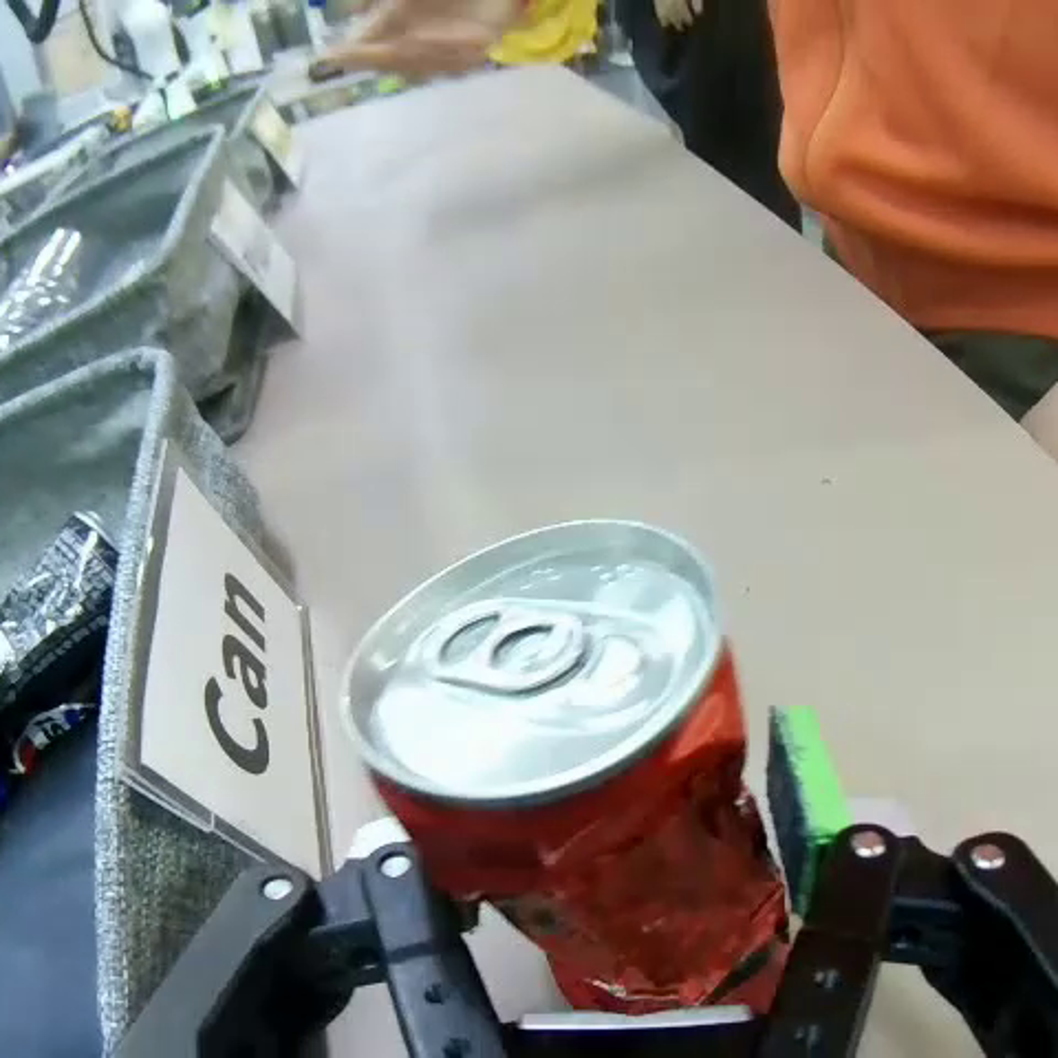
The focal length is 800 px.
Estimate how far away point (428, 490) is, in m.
0.315
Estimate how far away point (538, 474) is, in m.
0.312
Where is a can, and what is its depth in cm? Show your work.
Pixel: (547, 726)
Opposite edges: (403, 823), (743, 748)
Apparent size = √((743 − 403)² + (823 − 748)²) = 348 px
Actual size ≈ 4.9 cm
Distance = focal length × actual size / apparent size = 800 × 4.9 / 348 = 11.3 cm
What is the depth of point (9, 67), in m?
2.486
